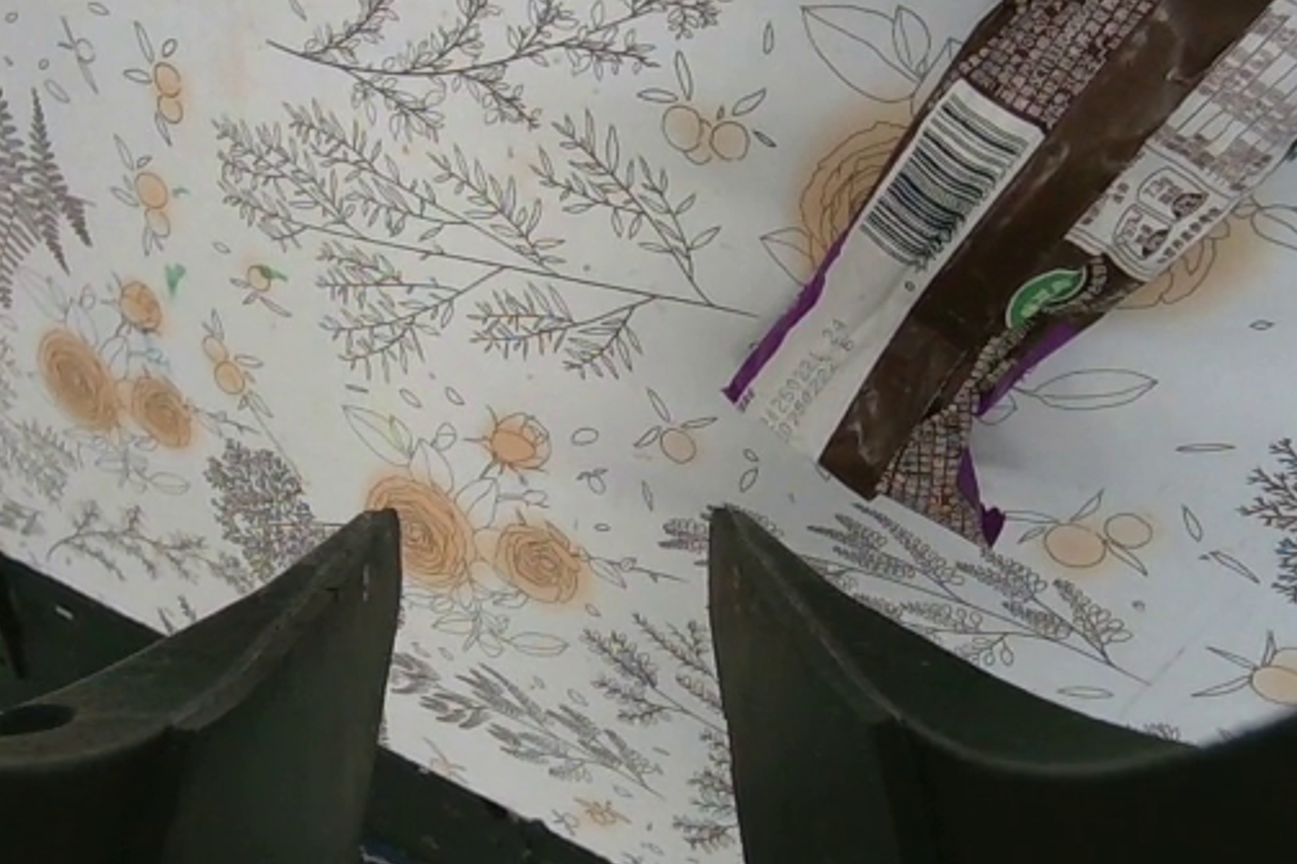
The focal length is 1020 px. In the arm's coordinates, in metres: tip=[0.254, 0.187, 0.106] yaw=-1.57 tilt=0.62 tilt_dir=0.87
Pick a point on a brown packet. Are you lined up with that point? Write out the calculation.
Brown packet: pixel (1164, 47)
Spot straight below the gripper: (761, 311)
Offset right in the picture: about 0.064 m
Offset up in the picture: about 0.064 m
Picture right, in the arm's axes = (cos(yaw), sin(yaw)) = (cos(-1.57), sin(-1.57)) = (0.001, -1.000)
Picture up, in the arm's axes = (-sin(yaw), cos(yaw)) = (1.000, 0.001)
Move = offset right * picture right + offset up * picture up = 0.064 * (0.001, -1.000) + 0.064 * (1.000, 0.001) = (0.064, -0.064) m
New position = tip + move = (0.254, 0.187) + (0.064, -0.064) = (0.318, 0.123) m
Distance to move = sqrt(0.064^2 + (-0.064)^2) = 0.091 m
Lined up (within 0.02 m)? 0.091 >= 0.02, so no
